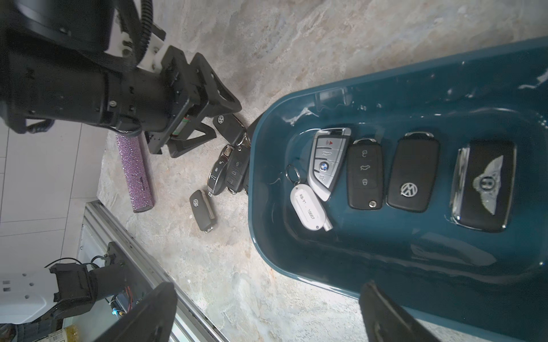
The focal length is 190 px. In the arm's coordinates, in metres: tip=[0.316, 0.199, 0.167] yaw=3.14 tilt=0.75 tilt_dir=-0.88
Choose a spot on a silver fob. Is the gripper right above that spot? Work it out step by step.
Silver fob: at (332, 139)
Where the gripper would land: (334, 235)
Gap right in the image ≈ 0.003 m
Gap up in the image ≈ 0.102 m
Image right, in the arm's axes = (cos(yaw), sin(yaw)) = (cos(3.14), sin(3.14)) = (-1.000, 0.002)
Image up, in the arm's axes = (-sin(yaw), cos(yaw)) = (-0.002, -1.000)
Move = gap right × image right + gap up × image up = 0.003 × (-1.000, 0.002) + 0.102 × (-0.002, -1.000) = (-0.003, -0.102) m
New position = tip + move = (0.316, 0.199) + (-0.003, -0.102) = (0.313, 0.097) m
Length of the move = √((-0.003)² + (-0.102)²) = 0.102 m
Lined up (within 0.02 m)? 0.102 ≥ 0.02, so no
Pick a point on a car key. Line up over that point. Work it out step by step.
Car key: at (364, 153)
Where the gripper would land: (334, 235)
Gap right in the image ≈ 0.036 m
Gap up in the image ≈ 0.083 m
Image right, in the arm's axes = (cos(yaw), sin(yaw)) = (cos(3.14), sin(3.14)) = (-1.000, 0.002)
Image up, in the arm's axes = (-sin(yaw), cos(yaw)) = (-0.002, -1.000)
Move = gap right × image right + gap up × image up = 0.036 × (-1.000, 0.002) + 0.083 × (-0.002, -1.000) = (-0.036, -0.083) m
New position = tip + move = (0.316, 0.199) + (-0.036, -0.083) = (0.280, 0.116) m
Length of the move = √((-0.036)² + (-0.083)²) = 0.090 m
Lined up before moving (within 0.02 m)? 0.090 ≥ 0.02, so no
